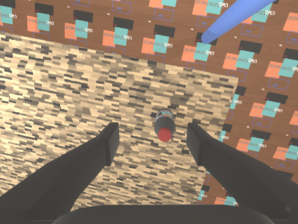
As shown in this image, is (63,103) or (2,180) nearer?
(63,103)

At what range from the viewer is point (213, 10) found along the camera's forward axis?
1082mm

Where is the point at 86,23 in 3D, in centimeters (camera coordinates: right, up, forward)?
(-52.6, 74.2, 120.6)

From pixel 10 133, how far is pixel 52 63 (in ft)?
1.081

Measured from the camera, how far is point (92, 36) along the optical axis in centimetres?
122.8

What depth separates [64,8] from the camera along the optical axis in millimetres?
1194

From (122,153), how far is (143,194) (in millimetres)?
187

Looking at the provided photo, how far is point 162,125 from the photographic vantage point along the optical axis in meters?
0.345

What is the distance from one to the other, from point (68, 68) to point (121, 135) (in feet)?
0.902

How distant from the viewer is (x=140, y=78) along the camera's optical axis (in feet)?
1.439

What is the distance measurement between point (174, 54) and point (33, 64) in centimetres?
99.4

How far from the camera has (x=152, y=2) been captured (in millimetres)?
1112

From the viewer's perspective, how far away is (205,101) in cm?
43.6

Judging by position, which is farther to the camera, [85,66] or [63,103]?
[63,103]

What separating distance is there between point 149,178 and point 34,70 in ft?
1.746

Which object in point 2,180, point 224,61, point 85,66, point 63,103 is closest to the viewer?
point 85,66

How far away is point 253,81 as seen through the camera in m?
1.186

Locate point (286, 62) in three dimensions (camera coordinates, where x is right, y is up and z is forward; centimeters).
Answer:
(109.0, 39.0, 112.2)

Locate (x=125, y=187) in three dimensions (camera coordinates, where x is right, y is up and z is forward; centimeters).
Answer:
(-9.0, -29.0, 55.6)

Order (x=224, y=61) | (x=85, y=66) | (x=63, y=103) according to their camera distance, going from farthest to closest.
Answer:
1. (x=224, y=61)
2. (x=63, y=103)
3. (x=85, y=66)

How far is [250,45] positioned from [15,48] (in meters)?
1.427

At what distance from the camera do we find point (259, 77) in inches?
46.16
